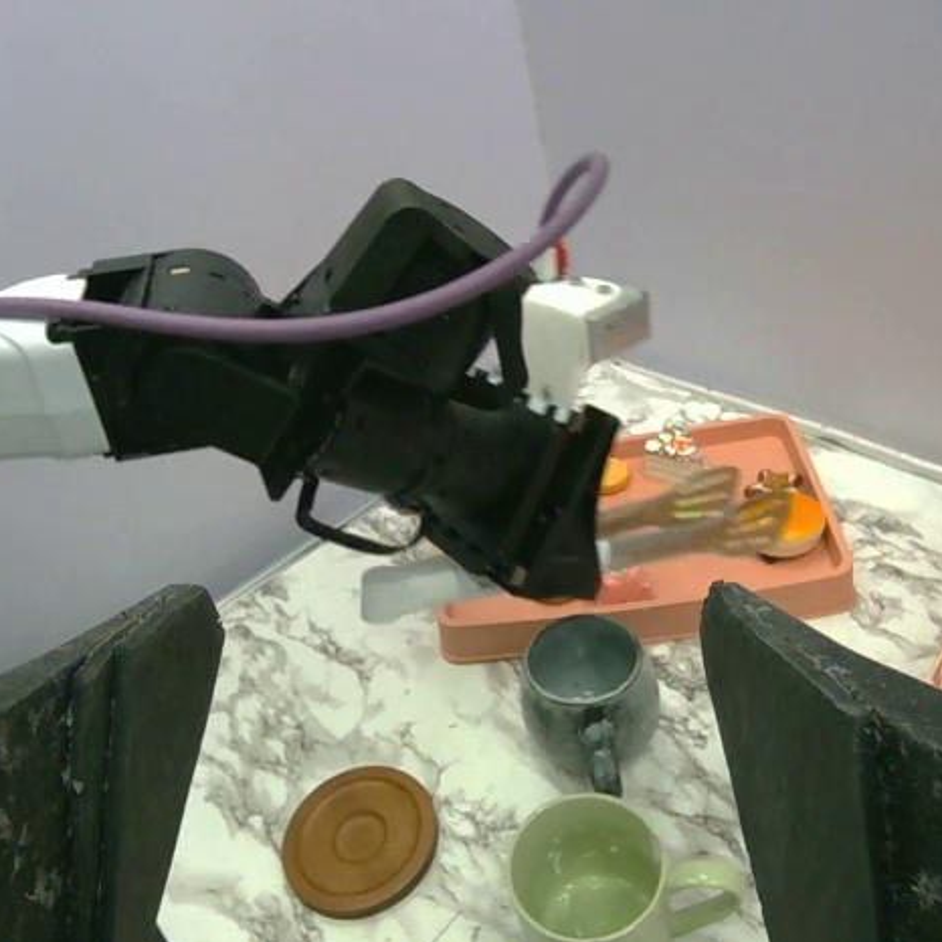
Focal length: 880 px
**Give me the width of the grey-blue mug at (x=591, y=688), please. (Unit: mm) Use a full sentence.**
A gripper closing on the grey-blue mug at (x=591, y=688) needs an opening of about 98 mm.

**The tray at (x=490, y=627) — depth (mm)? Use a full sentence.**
The estimated depth of the tray at (x=490, y=627) from the camera is 700 mm.

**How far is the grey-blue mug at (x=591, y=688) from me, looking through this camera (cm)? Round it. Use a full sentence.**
The range from the camera to the grey-blue mug at (x=591, y=688) is 59 cm.

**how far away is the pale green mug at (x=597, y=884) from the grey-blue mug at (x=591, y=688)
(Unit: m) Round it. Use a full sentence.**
Taking depth into account, the grey-blue mug at (x=591, y=688) and the pale green mug at (x=597, y=884) are 0.12 m apart.

